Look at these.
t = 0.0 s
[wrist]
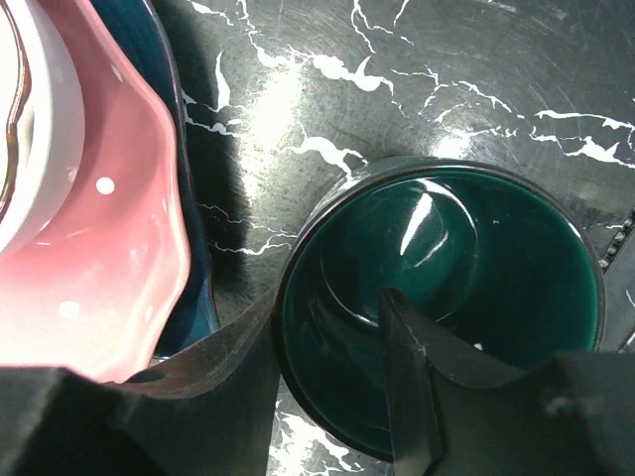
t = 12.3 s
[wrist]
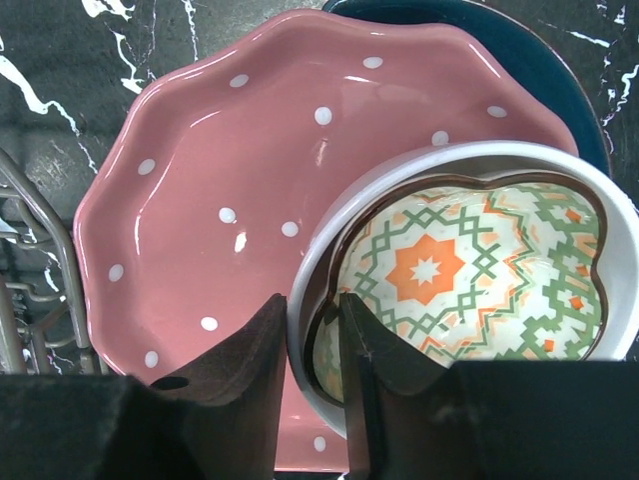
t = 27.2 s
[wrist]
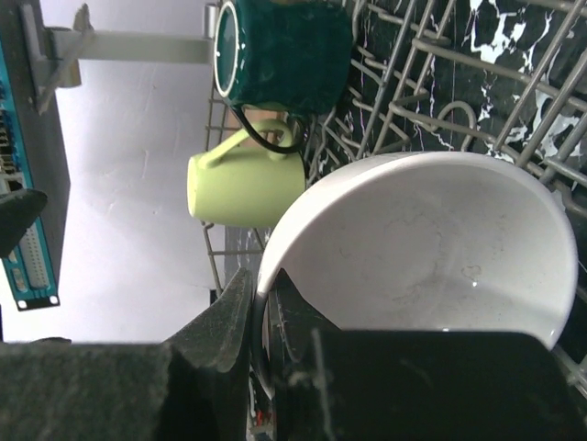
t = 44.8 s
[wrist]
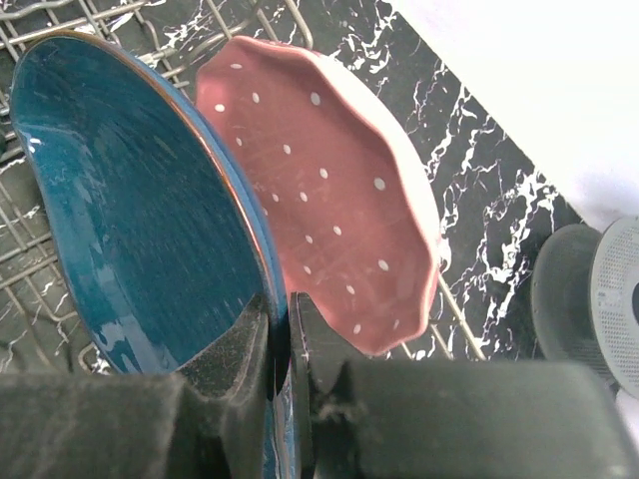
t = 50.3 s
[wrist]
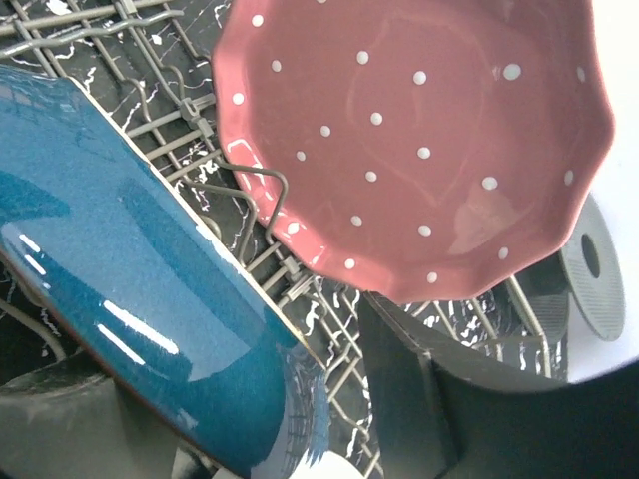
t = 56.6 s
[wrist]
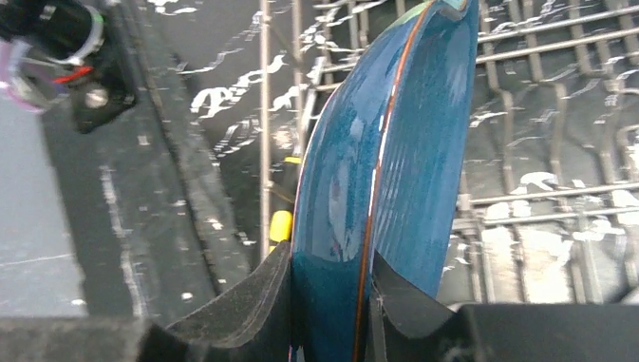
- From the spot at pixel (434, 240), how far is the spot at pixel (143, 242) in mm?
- approx. 256mm
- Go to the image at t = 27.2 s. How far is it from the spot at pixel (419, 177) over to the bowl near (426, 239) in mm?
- approx. 31mm
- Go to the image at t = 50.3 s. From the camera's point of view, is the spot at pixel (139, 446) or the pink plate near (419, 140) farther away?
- the pink plate near (419, 140)
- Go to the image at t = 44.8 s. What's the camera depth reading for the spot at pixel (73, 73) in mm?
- approx. 151mm
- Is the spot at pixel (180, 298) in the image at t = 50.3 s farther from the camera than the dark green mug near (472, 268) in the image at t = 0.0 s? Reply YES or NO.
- NO
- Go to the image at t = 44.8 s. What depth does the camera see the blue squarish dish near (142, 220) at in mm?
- approx. 181mm
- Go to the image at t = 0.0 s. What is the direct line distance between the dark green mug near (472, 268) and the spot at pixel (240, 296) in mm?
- approx. 106mm
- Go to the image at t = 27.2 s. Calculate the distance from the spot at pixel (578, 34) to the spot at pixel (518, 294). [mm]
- approx. 106mm
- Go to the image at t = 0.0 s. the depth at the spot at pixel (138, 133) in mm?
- approx. 150mm
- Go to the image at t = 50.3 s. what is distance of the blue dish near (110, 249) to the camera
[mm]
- approx. 87mm
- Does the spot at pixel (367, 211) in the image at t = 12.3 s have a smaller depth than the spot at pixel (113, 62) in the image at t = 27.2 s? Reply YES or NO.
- YES
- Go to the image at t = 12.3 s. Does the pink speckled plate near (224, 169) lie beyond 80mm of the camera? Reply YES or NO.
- YES
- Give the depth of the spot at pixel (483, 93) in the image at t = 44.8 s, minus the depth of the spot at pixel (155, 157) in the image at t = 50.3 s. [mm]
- 261mm
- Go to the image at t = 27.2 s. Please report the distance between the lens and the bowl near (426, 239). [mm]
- approx. 157mm
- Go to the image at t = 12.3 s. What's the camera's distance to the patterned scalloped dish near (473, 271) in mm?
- approx. 154mm
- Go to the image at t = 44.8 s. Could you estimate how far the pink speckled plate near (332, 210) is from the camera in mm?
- approx. 243mm
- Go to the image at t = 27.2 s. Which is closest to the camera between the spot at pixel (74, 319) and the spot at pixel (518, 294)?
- the spot at pixel (518, 294)
